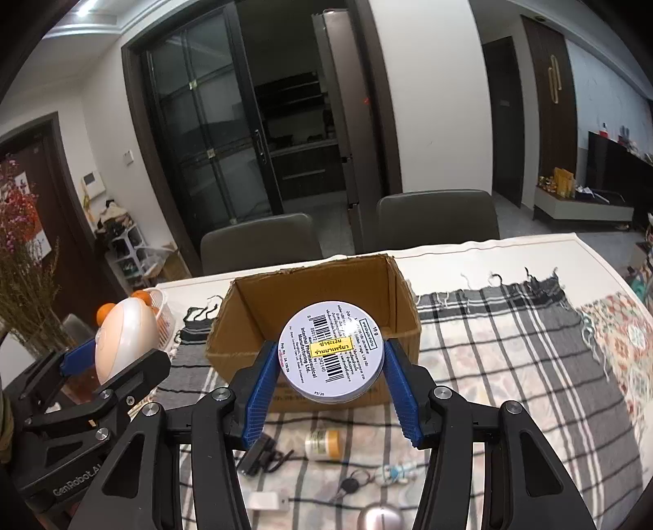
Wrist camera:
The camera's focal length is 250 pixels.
**Question:** What's the range from the camera to the spot at pixel (275,99)? [metres]
**Answer:** 2.66 m.

**Question:** What's the range from the camera to the spot at pixel (135,279)? [metres]
**Answer:** 1.49 m.

**Question:** What's the range from the camera to the spot at pixel (484,257)? [metres]
**Answer:** 0.53 m.

